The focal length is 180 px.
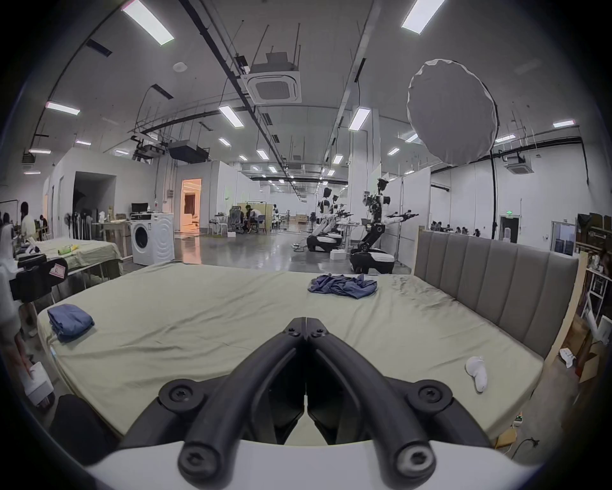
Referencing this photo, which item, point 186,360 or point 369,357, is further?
point 369,357

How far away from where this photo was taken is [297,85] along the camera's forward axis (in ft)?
8.004

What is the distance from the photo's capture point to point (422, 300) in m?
0.770

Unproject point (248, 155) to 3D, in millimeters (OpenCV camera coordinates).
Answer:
(-2746, -4268, 7677)

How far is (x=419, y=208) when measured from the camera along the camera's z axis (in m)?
2.623

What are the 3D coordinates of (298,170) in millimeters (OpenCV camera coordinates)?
(-351, -3527, 8048)

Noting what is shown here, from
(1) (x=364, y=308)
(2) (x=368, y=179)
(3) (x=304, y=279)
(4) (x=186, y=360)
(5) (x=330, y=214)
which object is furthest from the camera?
(2) (x=368, y=179)

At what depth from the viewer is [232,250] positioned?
13.388 ft

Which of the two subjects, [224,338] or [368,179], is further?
[368,179]

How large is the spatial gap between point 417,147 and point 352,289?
9.021 metres

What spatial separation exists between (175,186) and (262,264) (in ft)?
21.950

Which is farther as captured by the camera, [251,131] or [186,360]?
[251,131]

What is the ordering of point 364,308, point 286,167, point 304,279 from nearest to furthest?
point 364,308
point 304,279
point 286,167

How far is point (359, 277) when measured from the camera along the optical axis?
3.191 ft

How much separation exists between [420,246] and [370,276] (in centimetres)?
42.8

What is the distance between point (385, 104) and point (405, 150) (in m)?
2.951

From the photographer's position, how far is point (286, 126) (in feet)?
22.015

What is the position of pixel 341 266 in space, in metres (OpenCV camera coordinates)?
(0.630, 0.375, 3.136)

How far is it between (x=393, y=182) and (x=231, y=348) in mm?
4188

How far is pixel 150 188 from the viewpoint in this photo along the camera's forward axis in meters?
5.423

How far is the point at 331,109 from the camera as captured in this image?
5.581m

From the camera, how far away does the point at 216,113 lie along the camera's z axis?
3.689 meters

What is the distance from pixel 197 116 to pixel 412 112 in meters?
5.411
